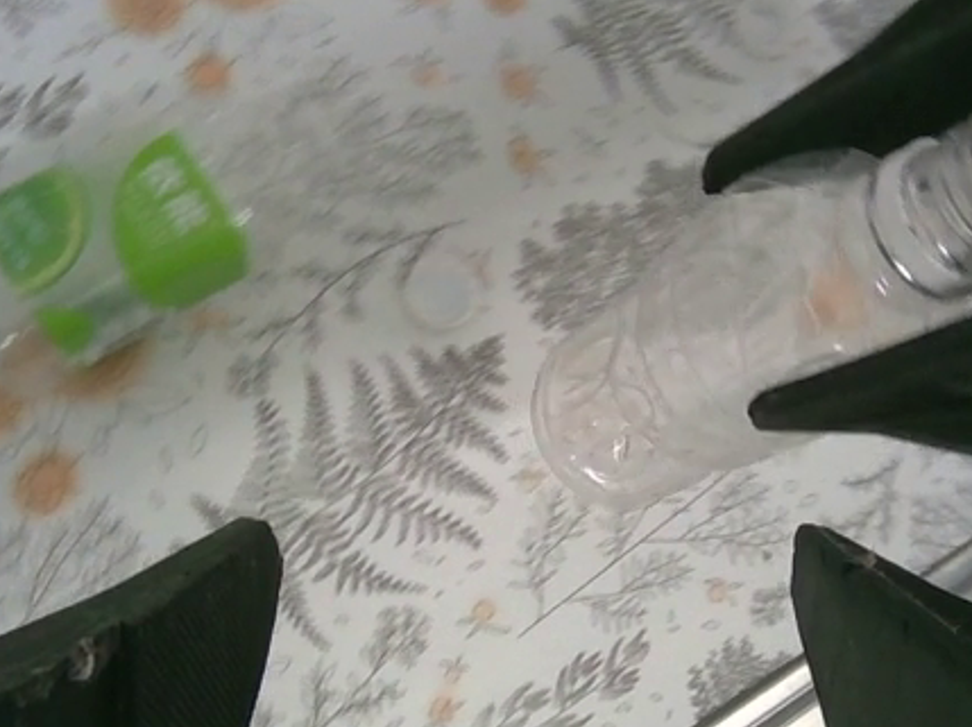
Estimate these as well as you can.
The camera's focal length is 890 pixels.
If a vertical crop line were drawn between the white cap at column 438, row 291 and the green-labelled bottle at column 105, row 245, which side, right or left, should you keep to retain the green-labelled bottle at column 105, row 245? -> left
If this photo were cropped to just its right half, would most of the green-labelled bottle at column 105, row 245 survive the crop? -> no
